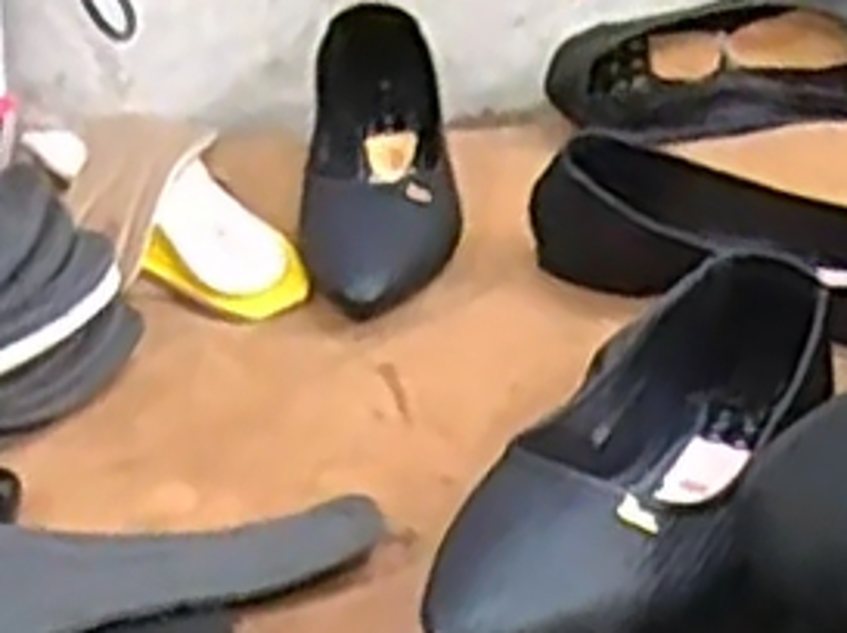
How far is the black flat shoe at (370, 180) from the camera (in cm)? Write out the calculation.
Edges: (376, 1), (376, 317)
True size across the view: about 17.9 cm
Size in the image = 317 - 1 = 316 px
Focal length: about 1750 px
Distance from the camera = focal length * true size / size in the image = 1750 * 17.9 / 316 = 99.1 cm
